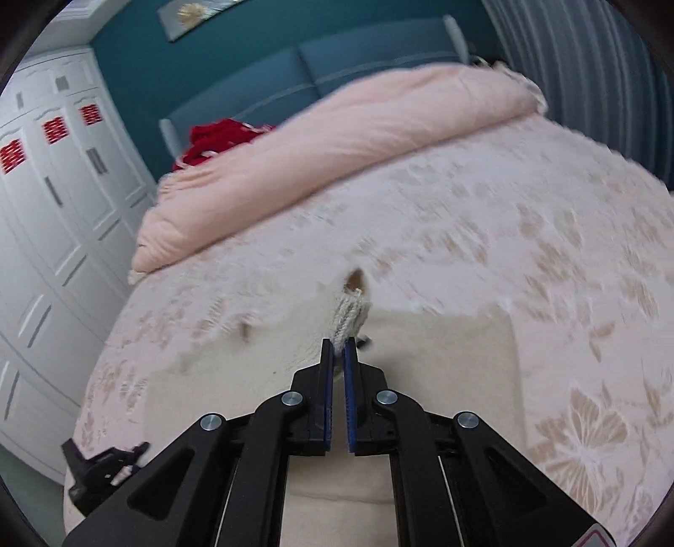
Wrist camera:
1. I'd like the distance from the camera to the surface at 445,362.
250 mm
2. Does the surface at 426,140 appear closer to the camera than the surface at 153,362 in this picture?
no
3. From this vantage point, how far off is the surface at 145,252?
726 mm
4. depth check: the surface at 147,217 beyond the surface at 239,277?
yes
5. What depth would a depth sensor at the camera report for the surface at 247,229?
692 mm
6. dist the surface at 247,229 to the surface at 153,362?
432 mm
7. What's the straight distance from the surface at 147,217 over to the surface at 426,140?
1033 mm
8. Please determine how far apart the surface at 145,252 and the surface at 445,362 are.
937 mm
